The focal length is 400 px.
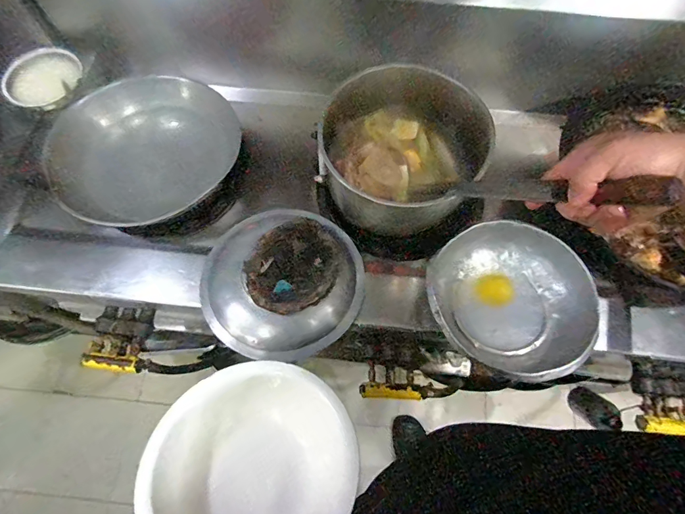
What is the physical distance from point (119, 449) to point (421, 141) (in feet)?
4.667

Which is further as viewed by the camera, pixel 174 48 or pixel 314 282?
pixel 174 48

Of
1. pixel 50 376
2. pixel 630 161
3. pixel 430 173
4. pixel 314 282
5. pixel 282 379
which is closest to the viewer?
pixel 630 161

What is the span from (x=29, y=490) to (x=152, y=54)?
133.3 cm

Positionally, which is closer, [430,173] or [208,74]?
[430,173]

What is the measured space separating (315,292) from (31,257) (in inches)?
21.24

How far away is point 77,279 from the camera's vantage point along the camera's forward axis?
72.6 centimetres

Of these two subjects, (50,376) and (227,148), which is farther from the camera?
(50,376)

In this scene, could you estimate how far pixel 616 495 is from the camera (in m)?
0.424

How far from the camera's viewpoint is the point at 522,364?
0.639 metres

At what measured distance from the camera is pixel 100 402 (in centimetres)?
139.7

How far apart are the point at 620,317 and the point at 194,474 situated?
721 millimetres

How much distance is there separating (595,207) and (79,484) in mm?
1639

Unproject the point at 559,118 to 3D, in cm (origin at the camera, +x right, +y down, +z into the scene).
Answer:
(47.0, -29.9, 85.8)

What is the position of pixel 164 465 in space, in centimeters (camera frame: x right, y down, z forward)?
(-21.9, 25.6, 48.6)

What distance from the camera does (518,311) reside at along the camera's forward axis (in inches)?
28.13

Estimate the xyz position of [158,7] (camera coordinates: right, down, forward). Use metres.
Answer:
(-0.401, -0.544, 0.865)

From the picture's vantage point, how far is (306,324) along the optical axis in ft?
2.350

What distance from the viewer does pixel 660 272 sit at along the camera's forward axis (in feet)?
2.148

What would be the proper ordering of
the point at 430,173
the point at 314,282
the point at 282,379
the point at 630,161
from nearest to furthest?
the point at 630,161 < the point at 282,379 < the point at 314,282 < the point at 430,173

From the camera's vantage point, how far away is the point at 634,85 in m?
0.779

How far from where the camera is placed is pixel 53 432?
1310 mm

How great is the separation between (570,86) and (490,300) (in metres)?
0.511
